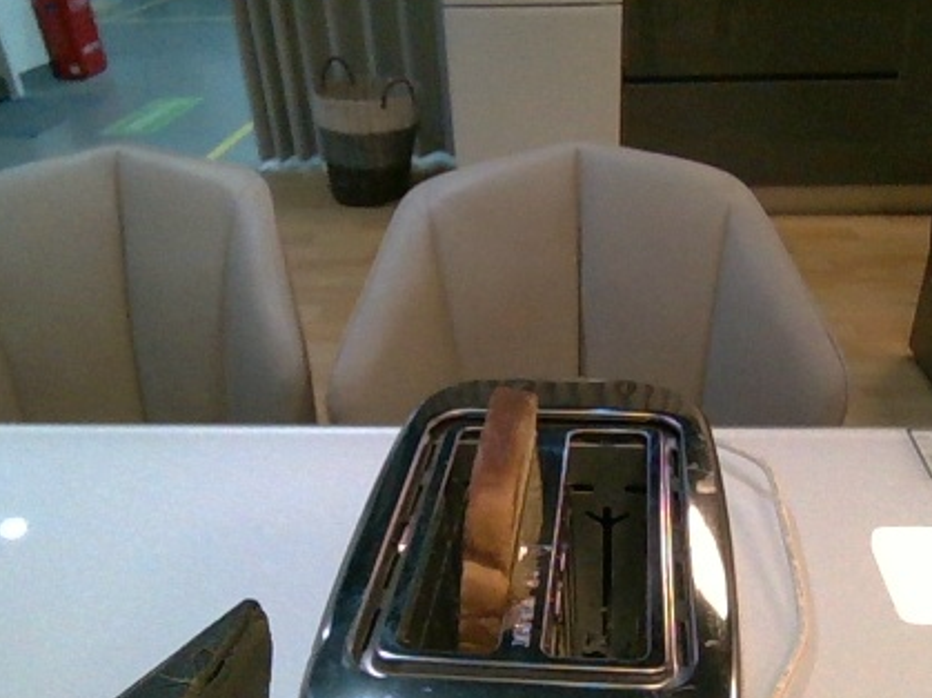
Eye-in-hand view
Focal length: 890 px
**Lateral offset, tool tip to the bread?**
0.030 m to the left.

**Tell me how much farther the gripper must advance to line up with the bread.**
0.208 m.

